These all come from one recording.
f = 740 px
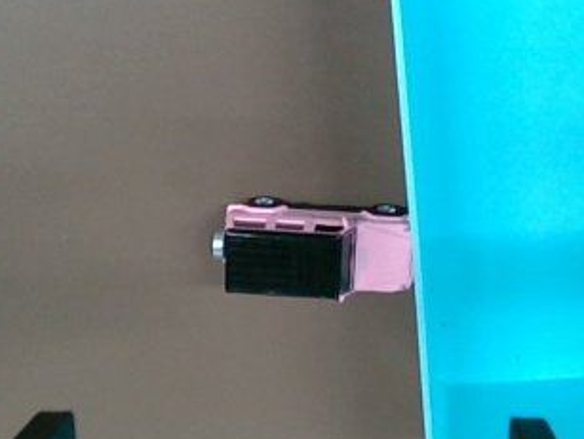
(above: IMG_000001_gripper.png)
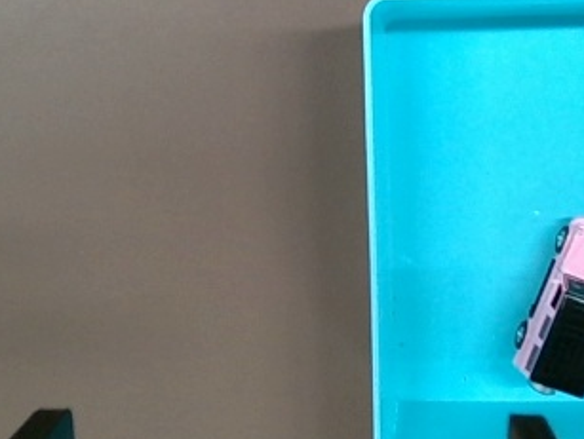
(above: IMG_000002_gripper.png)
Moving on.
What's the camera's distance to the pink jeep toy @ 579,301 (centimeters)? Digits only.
47.6
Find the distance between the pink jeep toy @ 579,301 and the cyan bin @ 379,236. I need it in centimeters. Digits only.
14.3
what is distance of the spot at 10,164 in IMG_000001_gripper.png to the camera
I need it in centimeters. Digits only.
44.7
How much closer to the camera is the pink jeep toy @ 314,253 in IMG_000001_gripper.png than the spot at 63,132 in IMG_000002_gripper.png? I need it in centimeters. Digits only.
12.1
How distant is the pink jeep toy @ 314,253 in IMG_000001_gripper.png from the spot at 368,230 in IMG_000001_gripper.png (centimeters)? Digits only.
3.3
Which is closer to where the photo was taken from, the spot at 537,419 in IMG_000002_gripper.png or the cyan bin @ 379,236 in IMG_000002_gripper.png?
spot at 537,419 in IMG_000002_gripper.png
